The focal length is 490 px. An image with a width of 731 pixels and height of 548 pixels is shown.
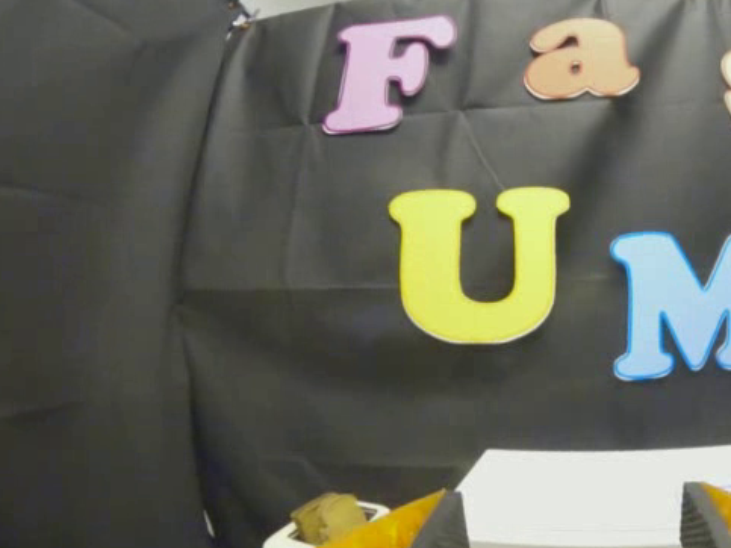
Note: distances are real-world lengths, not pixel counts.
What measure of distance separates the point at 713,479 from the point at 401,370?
0.594 meters

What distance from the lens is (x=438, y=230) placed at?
0.942 m

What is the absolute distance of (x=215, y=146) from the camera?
112.8cm

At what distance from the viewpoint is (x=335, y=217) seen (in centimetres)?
101.7

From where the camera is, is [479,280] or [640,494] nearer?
[640,494]

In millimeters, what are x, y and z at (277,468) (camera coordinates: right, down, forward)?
(-223, 451, 960)

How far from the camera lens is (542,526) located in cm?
45.0

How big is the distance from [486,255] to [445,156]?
0.859 ft

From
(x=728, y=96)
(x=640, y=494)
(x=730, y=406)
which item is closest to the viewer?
(x=640, y=494)

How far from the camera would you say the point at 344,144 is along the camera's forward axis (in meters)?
1.063

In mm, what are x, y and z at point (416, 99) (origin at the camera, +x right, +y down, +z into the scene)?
(92, -451, 1052)

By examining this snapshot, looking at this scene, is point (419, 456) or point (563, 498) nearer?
point (563, 498)

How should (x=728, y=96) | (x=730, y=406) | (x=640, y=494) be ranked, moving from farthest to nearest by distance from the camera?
1. (x=728, y=96)
2. (x=730, y=406)
3. (x=640, y=494)

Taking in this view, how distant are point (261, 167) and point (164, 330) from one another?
457 mm

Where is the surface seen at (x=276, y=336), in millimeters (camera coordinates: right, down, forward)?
(-191, 141, 990)

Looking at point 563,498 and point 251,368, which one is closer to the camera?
point 563,498

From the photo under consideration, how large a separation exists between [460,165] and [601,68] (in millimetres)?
425

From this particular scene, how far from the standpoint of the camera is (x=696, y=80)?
0.832 m

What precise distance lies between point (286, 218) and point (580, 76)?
2.438 ft

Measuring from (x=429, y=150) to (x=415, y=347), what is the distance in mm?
465

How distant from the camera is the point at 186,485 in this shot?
3.112 feet

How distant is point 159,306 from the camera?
0.995m

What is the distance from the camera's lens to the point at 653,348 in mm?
773
